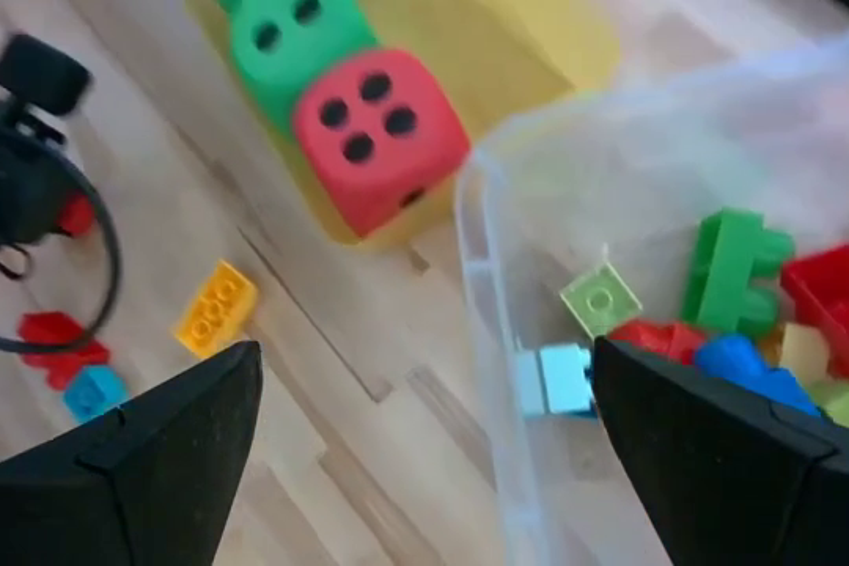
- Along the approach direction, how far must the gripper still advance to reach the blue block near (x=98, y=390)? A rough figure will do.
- roughly 0.22 m
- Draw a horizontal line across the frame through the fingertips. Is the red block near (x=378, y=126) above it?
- yes
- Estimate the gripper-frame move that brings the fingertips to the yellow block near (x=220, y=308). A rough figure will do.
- 0.13 m to the left, 0.09 m down, 0.23 m forward
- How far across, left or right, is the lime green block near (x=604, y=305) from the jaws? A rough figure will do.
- 0.11 m to the right
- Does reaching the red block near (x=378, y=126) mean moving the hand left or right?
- left
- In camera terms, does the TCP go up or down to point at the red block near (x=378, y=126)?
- up
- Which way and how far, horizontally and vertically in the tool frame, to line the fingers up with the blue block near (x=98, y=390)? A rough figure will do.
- 0.22 m to the left, 0.15 m down
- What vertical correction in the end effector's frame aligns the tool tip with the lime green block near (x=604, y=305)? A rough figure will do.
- 0.06 m down
